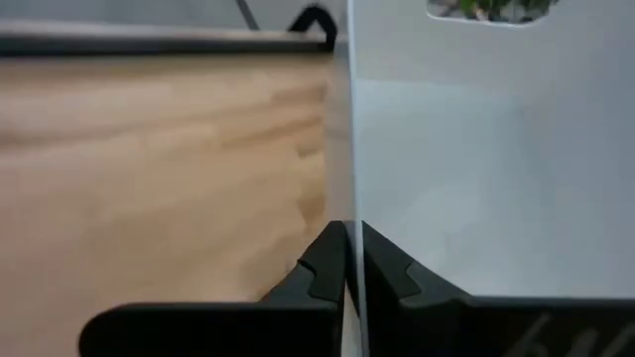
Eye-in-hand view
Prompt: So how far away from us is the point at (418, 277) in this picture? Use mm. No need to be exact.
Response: The point at (418, 277) sits about 67 millimeters away.

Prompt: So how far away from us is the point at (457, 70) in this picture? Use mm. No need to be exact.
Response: The point at (457, 70) sits about 206 millimeters away.

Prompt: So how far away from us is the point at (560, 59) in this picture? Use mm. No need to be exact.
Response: The point at (560, 59) sits about 205 millimeters away.

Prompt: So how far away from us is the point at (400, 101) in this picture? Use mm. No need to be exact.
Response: The point at (400, 101) sits about 202 millimeters away.

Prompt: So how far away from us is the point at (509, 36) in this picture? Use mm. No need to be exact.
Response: The point at (509, 36) sits about 194 millimeters away.

